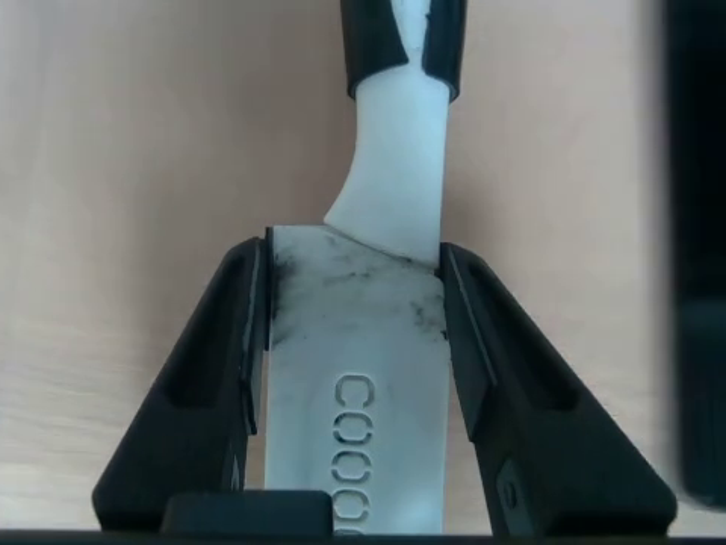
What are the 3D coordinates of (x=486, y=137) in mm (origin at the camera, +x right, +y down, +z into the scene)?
(48, -54, 201)

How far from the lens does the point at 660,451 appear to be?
19.1 cm

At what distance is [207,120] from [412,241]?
10.8cm

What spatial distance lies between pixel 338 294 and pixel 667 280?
14.2cm

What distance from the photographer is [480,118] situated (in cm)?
20.1

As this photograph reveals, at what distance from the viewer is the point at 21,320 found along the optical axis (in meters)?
0.17

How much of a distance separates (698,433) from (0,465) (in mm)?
250

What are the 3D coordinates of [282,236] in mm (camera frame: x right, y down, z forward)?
(-21, -9, 126)

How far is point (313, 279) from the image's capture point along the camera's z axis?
0.12m

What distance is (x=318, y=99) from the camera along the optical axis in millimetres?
196

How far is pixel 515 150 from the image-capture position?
202 mm

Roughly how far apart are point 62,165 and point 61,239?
2.9cm

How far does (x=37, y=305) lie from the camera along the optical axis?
16.9 cm

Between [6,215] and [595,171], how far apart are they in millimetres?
228

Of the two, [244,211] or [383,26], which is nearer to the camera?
[383,26]

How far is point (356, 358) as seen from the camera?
12.2 cm

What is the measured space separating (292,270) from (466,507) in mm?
109

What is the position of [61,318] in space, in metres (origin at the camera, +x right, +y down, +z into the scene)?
(-0.109, 0.017, 0.169)

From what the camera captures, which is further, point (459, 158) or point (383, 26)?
point (459, 158)

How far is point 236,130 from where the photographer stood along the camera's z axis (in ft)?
0.62

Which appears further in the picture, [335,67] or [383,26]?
[335,67]
